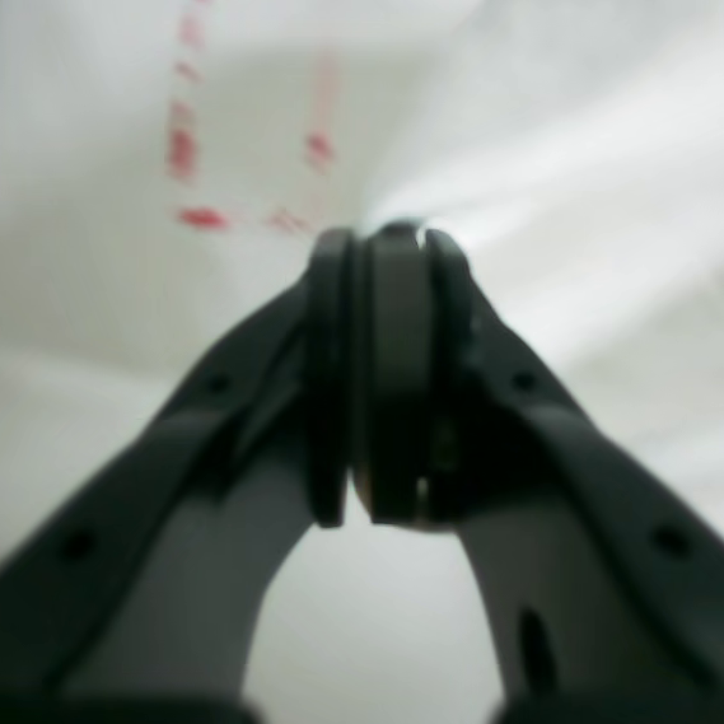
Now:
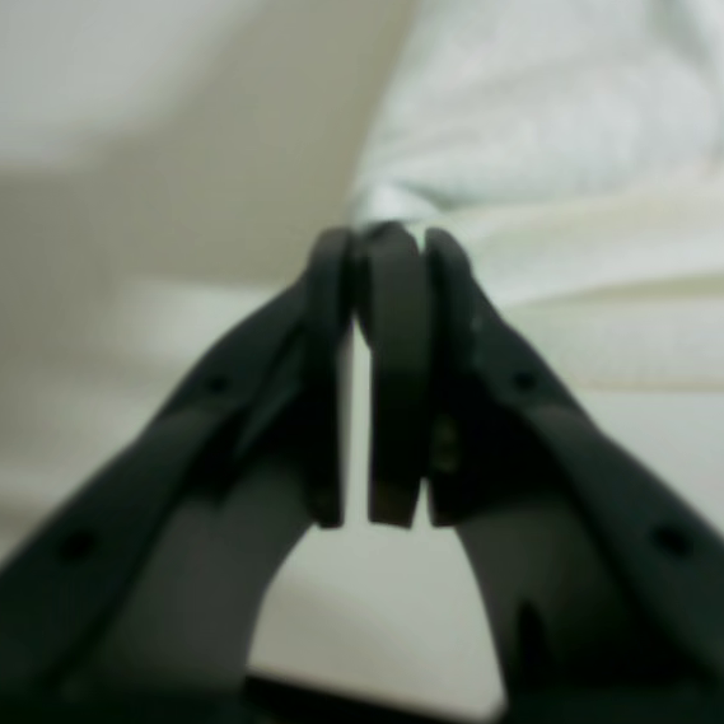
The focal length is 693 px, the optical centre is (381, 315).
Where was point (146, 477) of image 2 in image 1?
on the gripper
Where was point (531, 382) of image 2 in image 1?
on the gripper
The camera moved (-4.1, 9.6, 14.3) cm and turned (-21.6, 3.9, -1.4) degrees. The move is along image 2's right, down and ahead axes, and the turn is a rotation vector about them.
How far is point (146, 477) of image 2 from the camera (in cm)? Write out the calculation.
Match in image 1: it moves with the camera, so can't triangulate
Estimated depth ~ 6.9 cm
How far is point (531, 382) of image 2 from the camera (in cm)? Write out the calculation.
Match in image 1: it moves with the camera, so can't triangulate
Estimated depth ~ 8.7 cm
